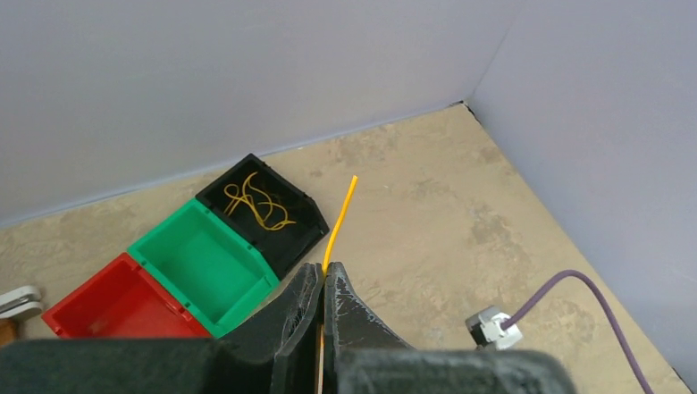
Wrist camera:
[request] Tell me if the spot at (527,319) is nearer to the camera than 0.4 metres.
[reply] nope
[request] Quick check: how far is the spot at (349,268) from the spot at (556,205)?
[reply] 0.462 metres
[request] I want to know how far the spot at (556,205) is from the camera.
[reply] 0.790 metres
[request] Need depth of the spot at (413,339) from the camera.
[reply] 0.595 metres
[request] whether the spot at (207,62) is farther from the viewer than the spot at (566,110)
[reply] nope
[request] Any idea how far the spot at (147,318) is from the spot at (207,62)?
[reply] 0.380 metres
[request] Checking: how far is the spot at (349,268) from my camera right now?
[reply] 0.644 metres
